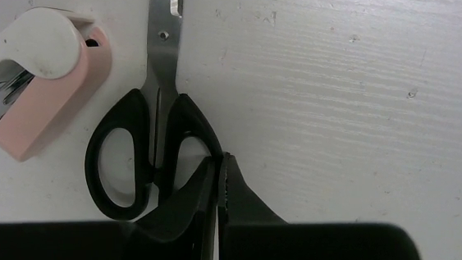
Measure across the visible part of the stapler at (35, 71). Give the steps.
Real size ≈ 4.1 cm
Endpoints: (2, 32), (73, 116)
Size in pixels = √((73 - 2)² + (116 - 32)²) = 110 px
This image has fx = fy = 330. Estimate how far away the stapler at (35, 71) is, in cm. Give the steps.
Depth = focal length · real size / size in pixels = 330 · 4.1 / 110 = 12.3 cm
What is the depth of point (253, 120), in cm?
14.4
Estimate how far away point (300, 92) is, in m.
0.139
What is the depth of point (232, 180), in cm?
10.9
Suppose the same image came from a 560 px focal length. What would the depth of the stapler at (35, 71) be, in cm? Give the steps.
Depth = focal length · real size / size in pixels = 560 · 4.1 / 110 = 20.9 cm
